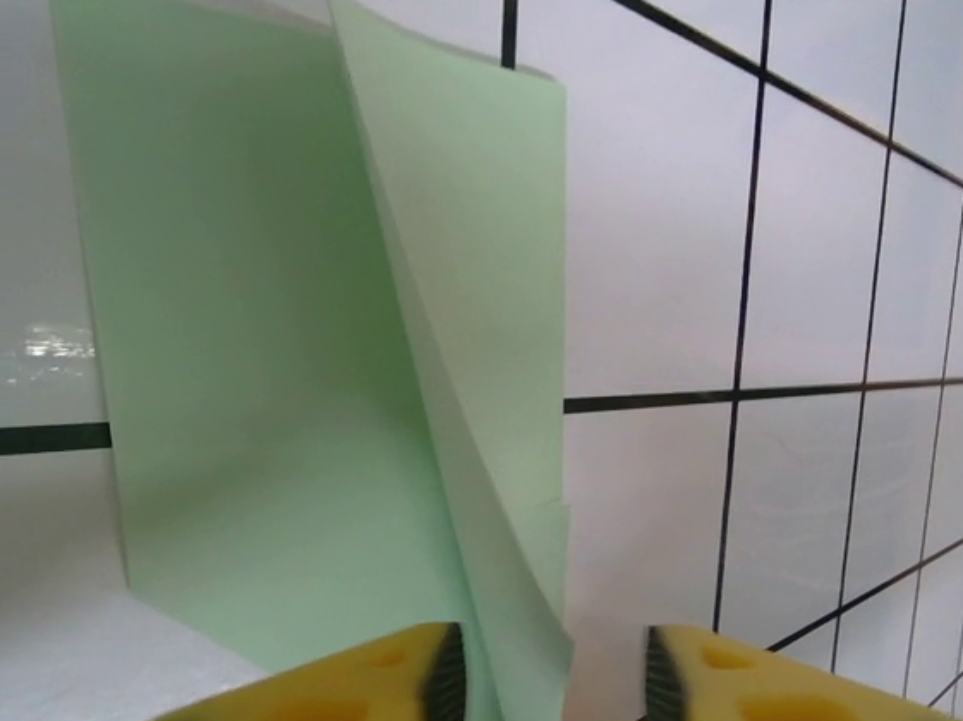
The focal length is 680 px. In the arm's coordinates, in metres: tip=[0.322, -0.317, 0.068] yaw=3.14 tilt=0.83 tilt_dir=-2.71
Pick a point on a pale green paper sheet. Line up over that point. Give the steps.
Pale green paper sheet: pixel (287, 524)
Going straight down, the gripper lands at: (353, 550)
Offset right in the picture ~ -0.013 m
Offset up in the picture ~ 0.008 m
Picture right, in the arm's axes = (cos(yaw), sin(yaw)) = (cos(3.14), sin(3.14)) = (-1.000, 0.002)
Picture up, in the arm's axes = (-sin(yaw), cos(yaw)) = (-0.002, -1.000)
Move = offset right * picture right + offset up * picture up = -0.013 * (-1.000, 0.002) + 0.008 * (-0.002, -1.000) = (0.013, -0.008) m
New position = tip + move = (0.322, -0.317) + (0.013, -0.008) = (0.335, -0.325) m
Length of the move = sqrt(0.013**2 + (-0.008)**2) = 0.015 m
Lined up before the move (within 0.02 m)? 0.015 < 0.02, so yes
